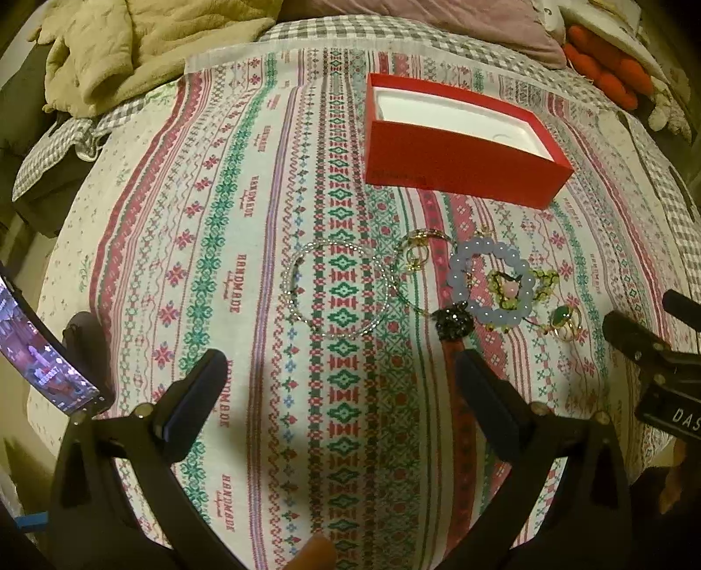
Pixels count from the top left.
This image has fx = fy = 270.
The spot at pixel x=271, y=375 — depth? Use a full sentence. The camera sees the spot at pixel x=271, y=375 at a depth of 13.7 cm.
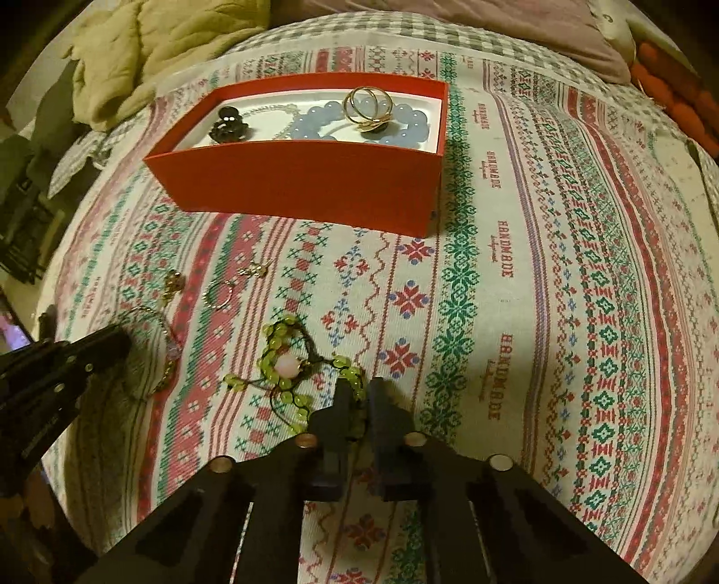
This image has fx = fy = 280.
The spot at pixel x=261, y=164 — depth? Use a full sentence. The camera sees the spot at pixel x=261, y=164 at a depth of 11.4 cm.
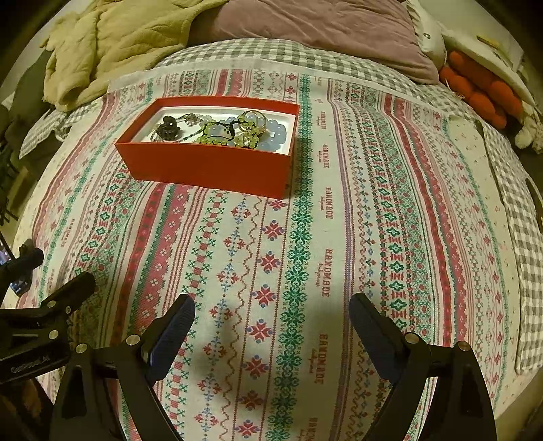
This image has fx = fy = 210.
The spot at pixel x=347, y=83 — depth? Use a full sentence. The camera sees the spot at pixel x=347, y=83 at a depth of 28.0 cm.
